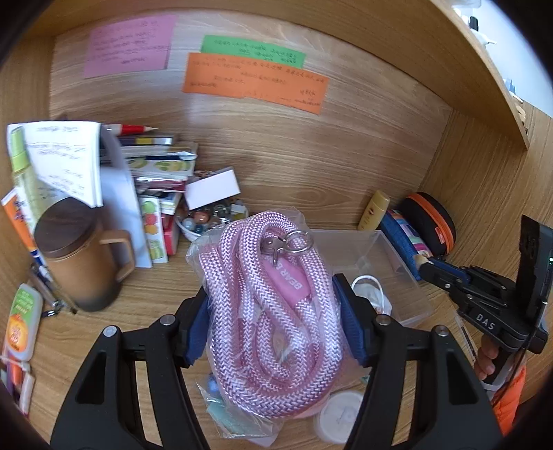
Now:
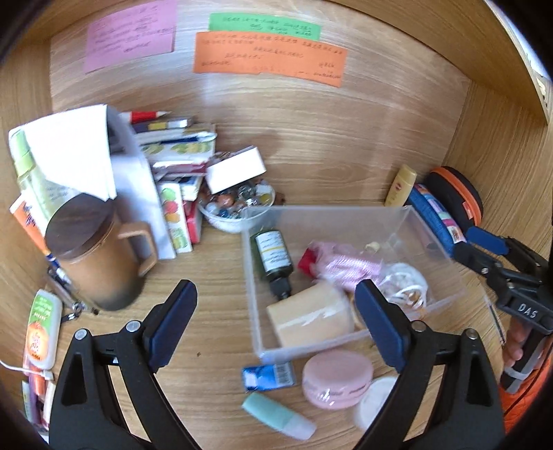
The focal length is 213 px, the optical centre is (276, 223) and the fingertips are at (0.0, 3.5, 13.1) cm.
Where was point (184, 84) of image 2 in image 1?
[173, 102]
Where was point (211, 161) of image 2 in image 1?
[190, 179]
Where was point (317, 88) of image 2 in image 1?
[297, 114]
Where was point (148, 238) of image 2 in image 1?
[127, 246]
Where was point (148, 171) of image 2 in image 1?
[132, 184]
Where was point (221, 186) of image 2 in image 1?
[197, 203]
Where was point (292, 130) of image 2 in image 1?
[270, 153]
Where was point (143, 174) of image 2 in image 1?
[127, 187]
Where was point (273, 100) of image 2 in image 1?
[253, 124]
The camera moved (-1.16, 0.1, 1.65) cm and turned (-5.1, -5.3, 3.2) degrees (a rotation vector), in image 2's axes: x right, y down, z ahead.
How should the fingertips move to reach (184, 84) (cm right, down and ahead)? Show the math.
In image 1: (173, 102)
Lens distortion: too large to triangulate
Depth ≈ 21.8 cm
Right of the camera ≈ -12.2 cm
Down from the camera ≈ -18.3 cm
From the fingertips = (right, down, depth) - fingertips = (-12.2, -18.3, 21.8) - (0.0, 3.5, 13.1) = (-12.2, -21.8, 8.7) cm
Between the fingers? no
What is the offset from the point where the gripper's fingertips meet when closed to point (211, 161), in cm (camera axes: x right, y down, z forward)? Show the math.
In image 1: (190, 179)
Lens distortion: small
With the camera's turn undone = (190, 179) rotated by (5.1, 5.3, -3.2) degrees = (208, 165)
Parallax in y = 165 - 161 = 4 px, too small to triangulate
Depth ≈ 25.1 cm
Right of the camera ≈ -8.2 cm
Down from the camera ≈ -7.9 cm
From the fingertips = (right, down, depth) - fingertips = (-8.2, -7.9, 25.1) - (0.0, 3.5, 13.1) = (-8.2, -11.4, 12.0) cm
Between the fingers? no
